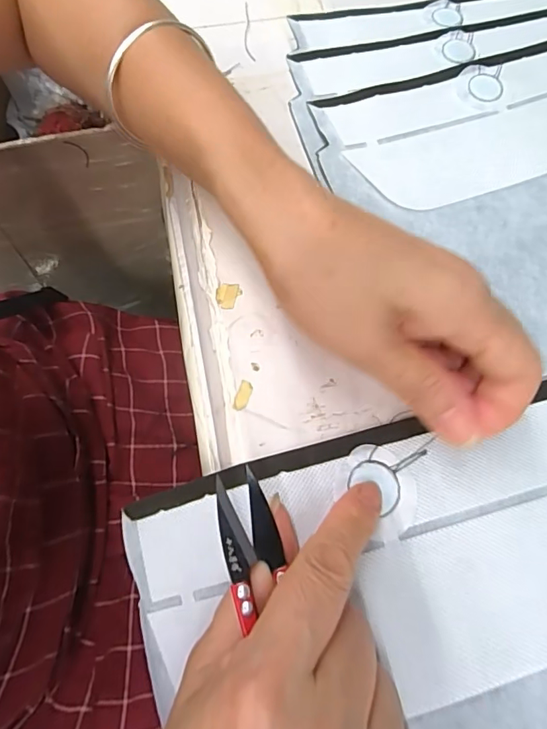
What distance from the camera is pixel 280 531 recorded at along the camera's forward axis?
7.62 inches

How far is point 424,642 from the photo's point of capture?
20.1 centimetres

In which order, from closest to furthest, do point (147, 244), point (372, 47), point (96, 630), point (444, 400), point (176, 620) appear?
point (444, 400)
point (176, 620)
point (372, 47)
point (96, 630)
point (147, 244)

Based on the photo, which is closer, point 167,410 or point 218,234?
point 218,234

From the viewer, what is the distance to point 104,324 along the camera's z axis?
0.464 metres

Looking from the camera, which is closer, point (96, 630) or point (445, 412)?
point (445, 412)

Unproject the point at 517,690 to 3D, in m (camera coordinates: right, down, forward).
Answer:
(0.090, 0.116, 0.198)

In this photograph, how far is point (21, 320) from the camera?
42.5cm

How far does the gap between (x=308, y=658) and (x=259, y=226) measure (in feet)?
0.467

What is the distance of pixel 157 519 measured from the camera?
0.759 feet

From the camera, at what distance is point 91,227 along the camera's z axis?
0.480 m

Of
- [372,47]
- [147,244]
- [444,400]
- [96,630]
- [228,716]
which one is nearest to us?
[228,716]

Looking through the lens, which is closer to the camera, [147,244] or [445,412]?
[445,412]

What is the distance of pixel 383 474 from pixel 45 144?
0.364 meters

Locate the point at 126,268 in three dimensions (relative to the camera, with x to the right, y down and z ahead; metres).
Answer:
(-0.180, -0.122, 0.565)

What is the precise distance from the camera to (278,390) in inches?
9.13

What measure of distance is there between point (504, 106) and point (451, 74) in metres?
0.041

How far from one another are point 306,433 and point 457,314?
0.296 feet

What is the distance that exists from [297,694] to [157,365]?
358mm

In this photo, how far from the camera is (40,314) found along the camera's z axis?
44.4 centimetres

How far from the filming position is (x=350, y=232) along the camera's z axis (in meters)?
0.168

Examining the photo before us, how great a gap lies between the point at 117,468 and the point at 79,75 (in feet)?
0.975

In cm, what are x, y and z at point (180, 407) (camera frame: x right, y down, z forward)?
(-9.1, 3.7, 47.6)
